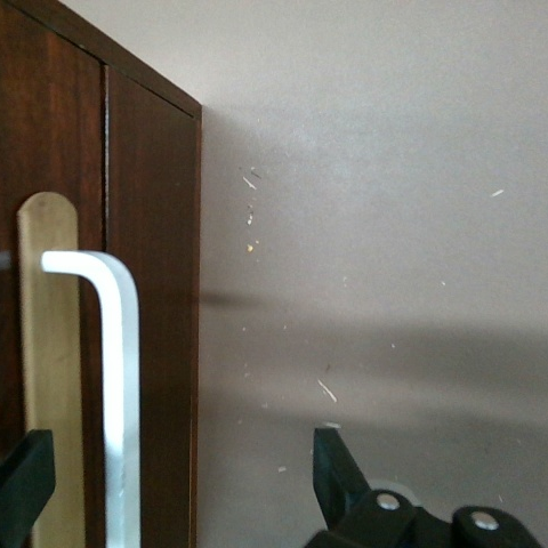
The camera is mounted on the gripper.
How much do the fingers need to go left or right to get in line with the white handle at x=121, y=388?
Left 20 mm
